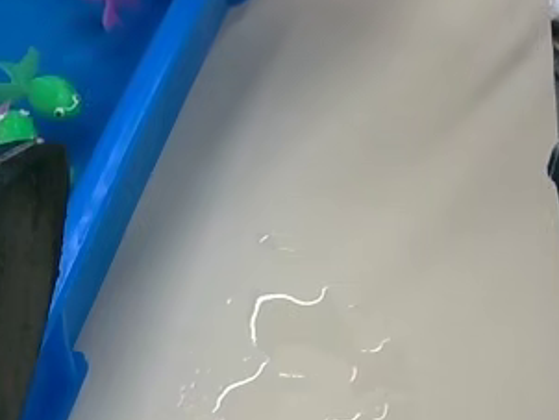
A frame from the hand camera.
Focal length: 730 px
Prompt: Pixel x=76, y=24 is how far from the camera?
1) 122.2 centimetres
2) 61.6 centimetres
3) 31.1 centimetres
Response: 3

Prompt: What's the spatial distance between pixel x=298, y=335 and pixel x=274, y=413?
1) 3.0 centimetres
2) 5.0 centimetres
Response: 1

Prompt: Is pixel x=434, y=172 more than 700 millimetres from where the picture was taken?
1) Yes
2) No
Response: 2

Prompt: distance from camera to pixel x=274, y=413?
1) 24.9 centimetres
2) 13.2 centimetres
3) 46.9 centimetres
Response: 1

